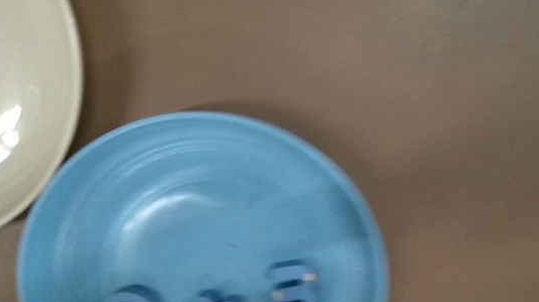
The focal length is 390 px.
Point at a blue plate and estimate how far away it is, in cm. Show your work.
Pixel: (204, 222)
Endpoints: (18, 269), (386, 269)
Apparent span = 386 − 18 = 368 px
Physical span ≈ 19.5 cm
Distance from the camera = focal length × physical span / apparent span = 390 × 19.5 / 368 = 20.7 cm
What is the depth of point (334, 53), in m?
0.217
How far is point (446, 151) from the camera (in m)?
0.233
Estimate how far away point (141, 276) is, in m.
0.234
